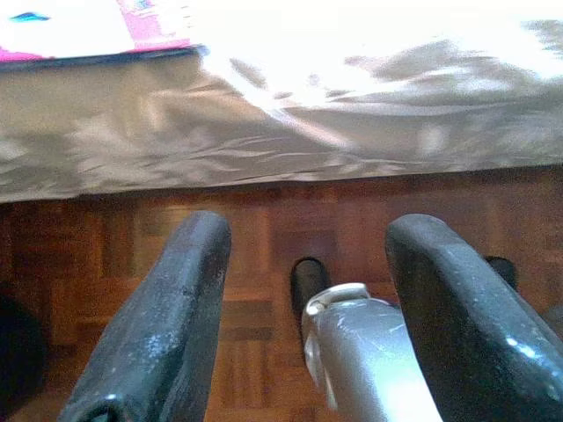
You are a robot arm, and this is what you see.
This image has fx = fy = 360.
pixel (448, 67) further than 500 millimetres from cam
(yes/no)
No.
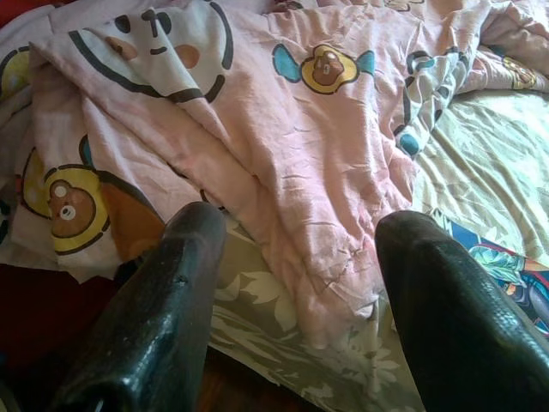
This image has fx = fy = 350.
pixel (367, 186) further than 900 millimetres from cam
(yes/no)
No.
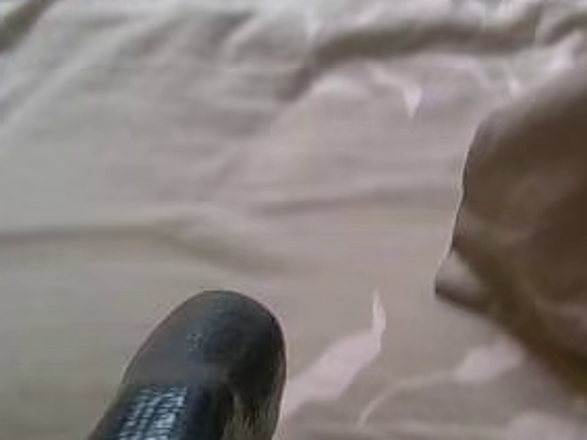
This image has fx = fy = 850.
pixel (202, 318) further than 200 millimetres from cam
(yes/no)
No.
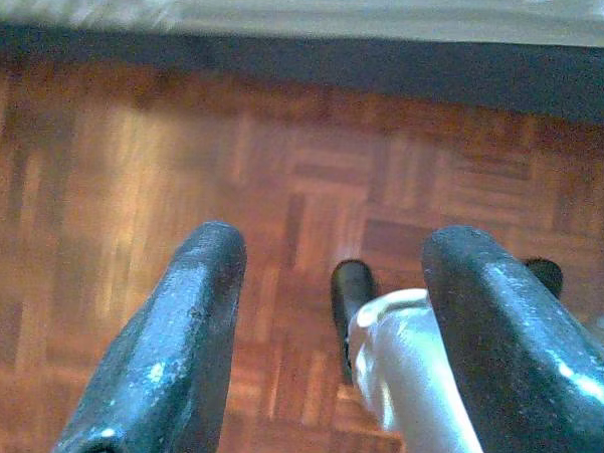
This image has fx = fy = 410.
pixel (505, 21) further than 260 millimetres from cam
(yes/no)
Yes.
